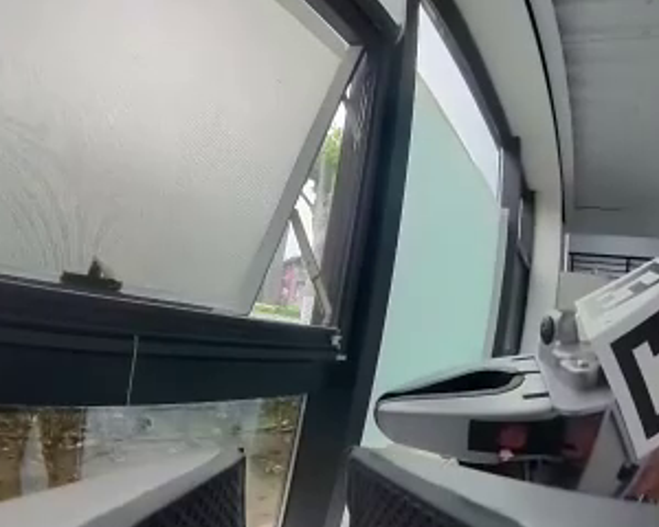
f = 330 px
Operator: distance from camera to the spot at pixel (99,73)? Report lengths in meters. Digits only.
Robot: 0.462
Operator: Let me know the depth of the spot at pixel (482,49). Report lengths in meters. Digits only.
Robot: 1.526
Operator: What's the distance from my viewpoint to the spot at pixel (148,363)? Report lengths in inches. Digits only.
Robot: 13.8
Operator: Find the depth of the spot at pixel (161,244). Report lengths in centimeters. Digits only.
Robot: 65.1
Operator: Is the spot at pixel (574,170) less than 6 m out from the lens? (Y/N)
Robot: Y
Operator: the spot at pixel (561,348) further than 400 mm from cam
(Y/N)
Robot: N
